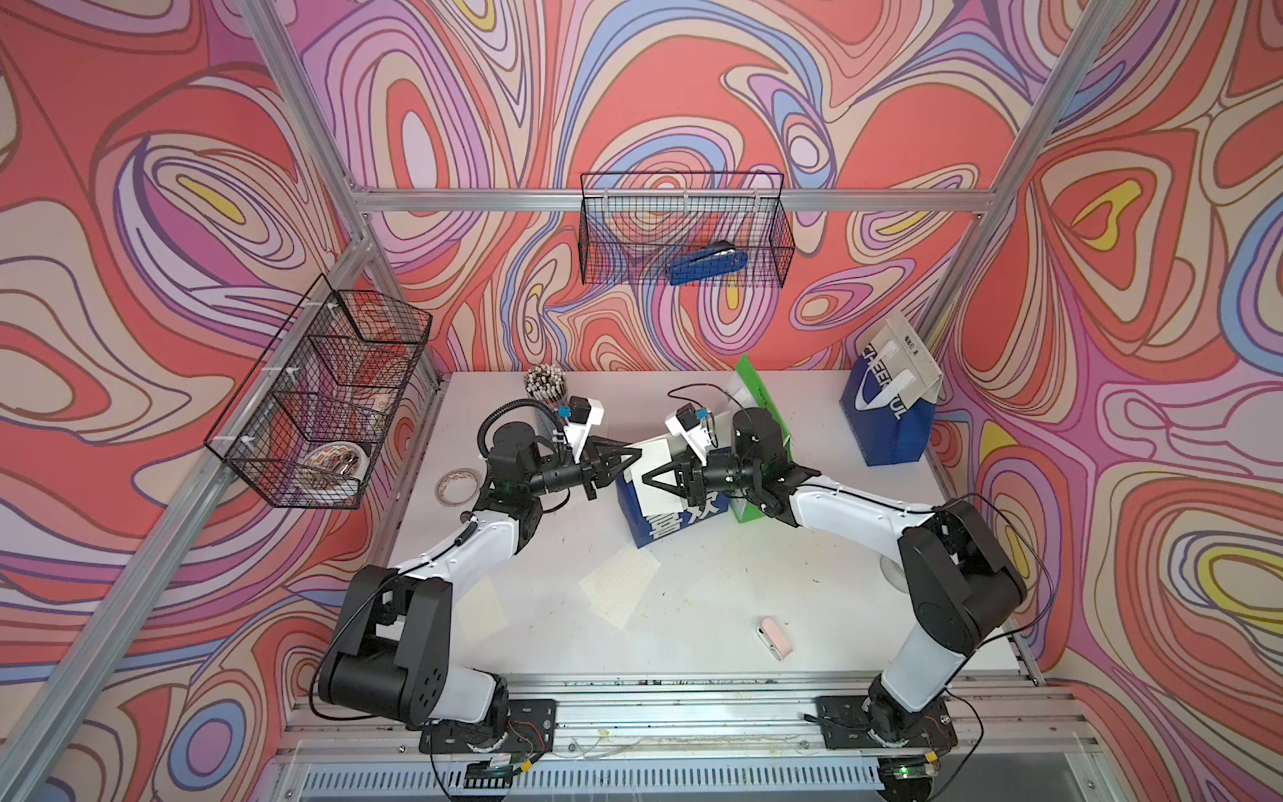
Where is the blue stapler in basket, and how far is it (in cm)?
(722, 257), 90.1 cm
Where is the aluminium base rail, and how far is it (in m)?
(691, 736), 0.743 m
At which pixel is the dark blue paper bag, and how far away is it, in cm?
(883, 423), 95.8 cm
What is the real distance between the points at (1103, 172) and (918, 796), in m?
0.936
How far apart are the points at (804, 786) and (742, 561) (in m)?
0.343
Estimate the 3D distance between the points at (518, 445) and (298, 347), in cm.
39.0
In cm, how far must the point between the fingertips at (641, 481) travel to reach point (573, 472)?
12.5
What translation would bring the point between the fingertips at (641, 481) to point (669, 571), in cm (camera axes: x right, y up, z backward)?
5.1, -18.0, -11.6
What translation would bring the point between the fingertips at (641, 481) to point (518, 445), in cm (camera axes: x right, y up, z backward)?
-16.4, 6.5, 13.8
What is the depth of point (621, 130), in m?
0.852
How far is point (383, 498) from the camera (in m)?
1.049
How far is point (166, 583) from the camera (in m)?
0.538
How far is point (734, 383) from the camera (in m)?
0.916
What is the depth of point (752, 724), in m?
0.763
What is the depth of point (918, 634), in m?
0.549
